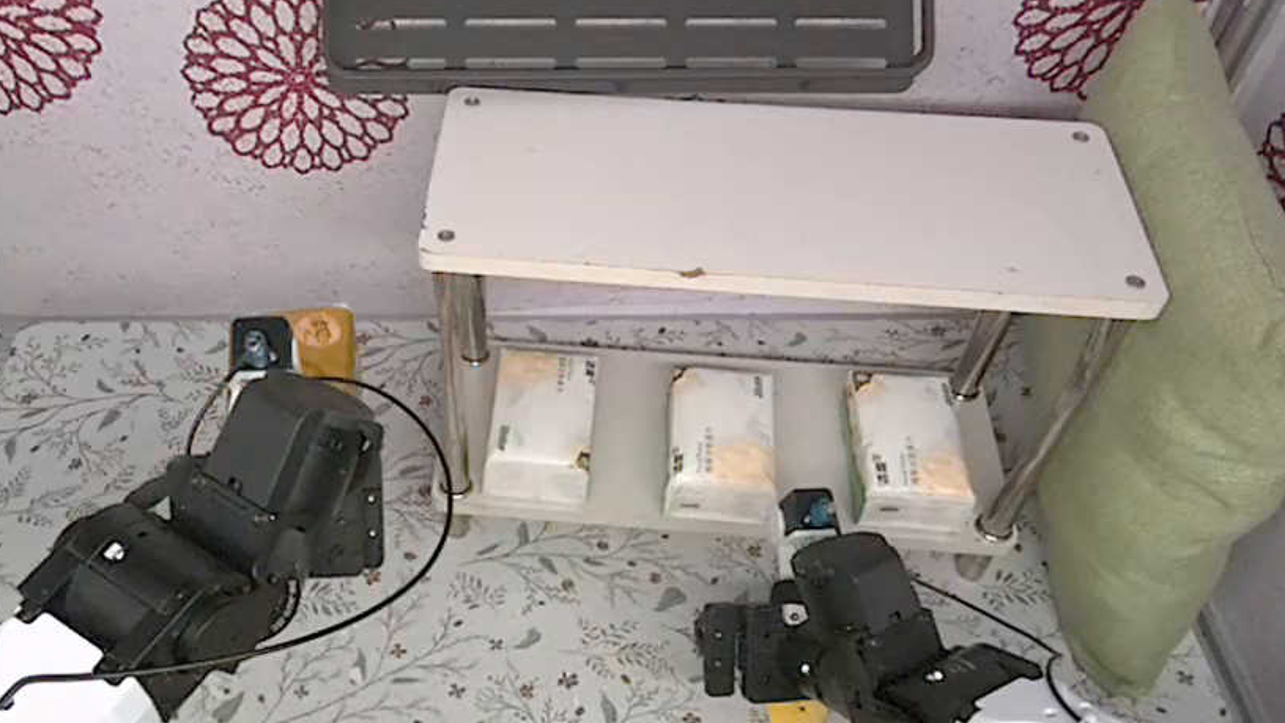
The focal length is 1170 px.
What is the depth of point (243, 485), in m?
0.528
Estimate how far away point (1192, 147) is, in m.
0.835
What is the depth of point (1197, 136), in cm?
85.6
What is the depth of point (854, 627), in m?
0.709
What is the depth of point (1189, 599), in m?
0.901
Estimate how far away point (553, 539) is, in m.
1.071
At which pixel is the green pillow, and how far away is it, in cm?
(1178, 427), 77.6 cm
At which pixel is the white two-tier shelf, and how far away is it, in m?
(1007, 216), 0.826 m
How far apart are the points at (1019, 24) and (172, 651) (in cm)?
93.9
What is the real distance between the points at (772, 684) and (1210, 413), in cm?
33.0
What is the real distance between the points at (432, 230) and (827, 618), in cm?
36.7
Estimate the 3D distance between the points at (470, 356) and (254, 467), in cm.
60.7
